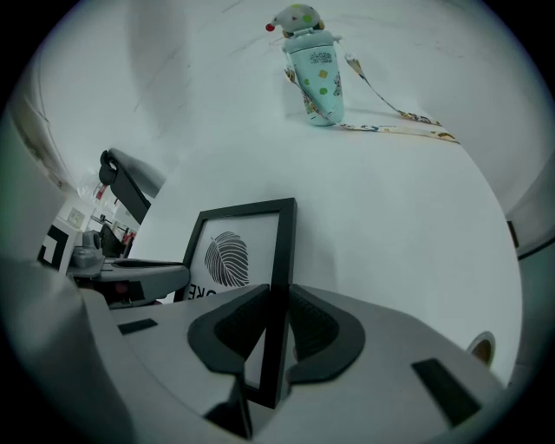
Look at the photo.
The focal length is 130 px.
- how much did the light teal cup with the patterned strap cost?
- The photo doesn't show a price, so I can't tell.
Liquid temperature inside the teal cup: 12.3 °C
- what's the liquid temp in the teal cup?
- 12.3 °C
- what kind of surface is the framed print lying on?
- A smooth white tabletop
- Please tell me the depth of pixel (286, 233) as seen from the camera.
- 12.6 centimetres
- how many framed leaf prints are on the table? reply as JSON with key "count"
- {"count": 1}
